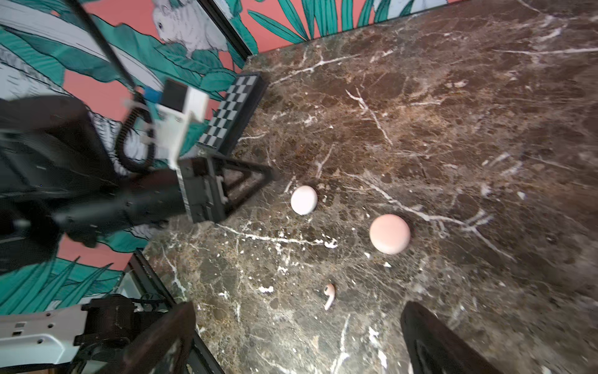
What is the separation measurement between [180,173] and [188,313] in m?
0.16

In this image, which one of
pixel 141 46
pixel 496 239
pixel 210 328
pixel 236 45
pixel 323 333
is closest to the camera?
pixel 496 239

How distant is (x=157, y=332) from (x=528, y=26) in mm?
514

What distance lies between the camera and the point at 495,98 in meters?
0.29

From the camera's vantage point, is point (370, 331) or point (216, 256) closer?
point (370, 331)

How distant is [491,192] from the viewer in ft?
0.82

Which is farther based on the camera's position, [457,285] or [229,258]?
[229,258]

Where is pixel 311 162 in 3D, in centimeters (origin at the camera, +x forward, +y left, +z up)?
(41.6, -2.9, 5.8)

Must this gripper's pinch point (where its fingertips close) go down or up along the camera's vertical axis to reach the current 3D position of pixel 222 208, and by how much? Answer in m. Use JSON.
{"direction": "up", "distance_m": 0.036}

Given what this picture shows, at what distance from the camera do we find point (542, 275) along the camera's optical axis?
206 millimetres

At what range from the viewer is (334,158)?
0.39 metres

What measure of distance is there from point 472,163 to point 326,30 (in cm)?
50.6

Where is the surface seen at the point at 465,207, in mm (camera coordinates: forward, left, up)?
(258, -208, -16)

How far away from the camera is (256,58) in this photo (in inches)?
28.48

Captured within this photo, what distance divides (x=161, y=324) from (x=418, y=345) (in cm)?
9.6

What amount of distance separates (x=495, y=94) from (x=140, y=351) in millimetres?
428

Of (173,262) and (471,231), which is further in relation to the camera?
(173,262)

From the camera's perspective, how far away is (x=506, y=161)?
254 mm

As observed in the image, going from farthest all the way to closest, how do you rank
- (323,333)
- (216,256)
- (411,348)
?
1. (216,256)
2. (323,333)
3. (411,348)

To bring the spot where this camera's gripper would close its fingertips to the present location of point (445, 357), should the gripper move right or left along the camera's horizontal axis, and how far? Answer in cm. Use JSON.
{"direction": "right", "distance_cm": 4.8}

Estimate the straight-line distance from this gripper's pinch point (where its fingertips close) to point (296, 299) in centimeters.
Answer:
25.4

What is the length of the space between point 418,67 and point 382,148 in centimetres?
15.6

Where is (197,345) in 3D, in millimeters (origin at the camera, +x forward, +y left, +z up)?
(393, 186, -266)

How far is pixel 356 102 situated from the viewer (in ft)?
1.35

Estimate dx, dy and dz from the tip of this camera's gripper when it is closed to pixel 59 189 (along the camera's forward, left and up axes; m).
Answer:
(0.071, 0.186, 0.054)

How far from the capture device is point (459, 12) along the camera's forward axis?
365 millimetres

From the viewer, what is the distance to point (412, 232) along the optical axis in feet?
0.91
